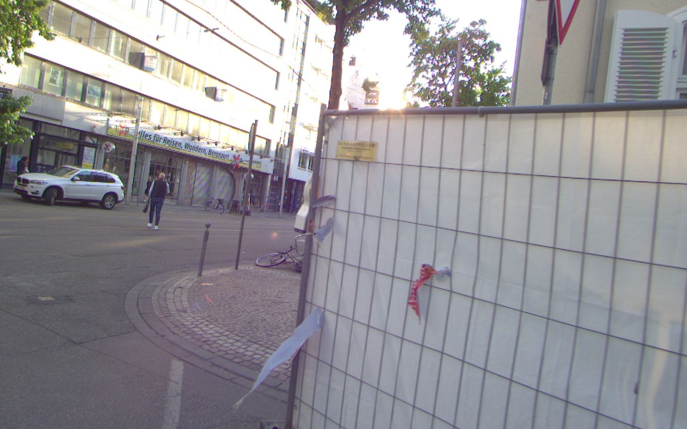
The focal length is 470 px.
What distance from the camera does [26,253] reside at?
25.2 ft

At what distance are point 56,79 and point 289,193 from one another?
29.6 m

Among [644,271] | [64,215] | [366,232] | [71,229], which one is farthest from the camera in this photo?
[64,215]

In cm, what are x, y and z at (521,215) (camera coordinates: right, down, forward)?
(72, 0, 198)

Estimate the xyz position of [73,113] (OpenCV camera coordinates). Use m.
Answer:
(-14.73, -5.29, 24.33)

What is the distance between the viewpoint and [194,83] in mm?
33090

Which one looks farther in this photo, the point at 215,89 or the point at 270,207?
the point at 270,207

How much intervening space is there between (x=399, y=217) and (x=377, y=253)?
21 cm

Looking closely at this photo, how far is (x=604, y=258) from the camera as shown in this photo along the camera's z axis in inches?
70.6

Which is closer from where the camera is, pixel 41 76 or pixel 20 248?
pixel 20 248

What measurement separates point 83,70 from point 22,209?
1228 centimetres

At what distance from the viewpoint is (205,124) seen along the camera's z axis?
38679 mm

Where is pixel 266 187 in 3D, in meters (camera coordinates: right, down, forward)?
(-7.38, -2.48, 44.17)

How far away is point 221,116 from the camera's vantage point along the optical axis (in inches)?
1420

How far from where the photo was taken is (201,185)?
36.0m

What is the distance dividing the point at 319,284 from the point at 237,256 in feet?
11.3

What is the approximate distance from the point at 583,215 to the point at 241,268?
27.8 ft

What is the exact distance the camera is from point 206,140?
3499 centimetres

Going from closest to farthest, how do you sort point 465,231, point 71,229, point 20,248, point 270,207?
point 465,231 → point 20,248 → point 71,229 → point 270,207

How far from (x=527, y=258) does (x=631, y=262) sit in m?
0.35

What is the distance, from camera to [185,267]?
904cm

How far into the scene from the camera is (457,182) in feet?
7.06

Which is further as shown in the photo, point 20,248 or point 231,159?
point 231,159
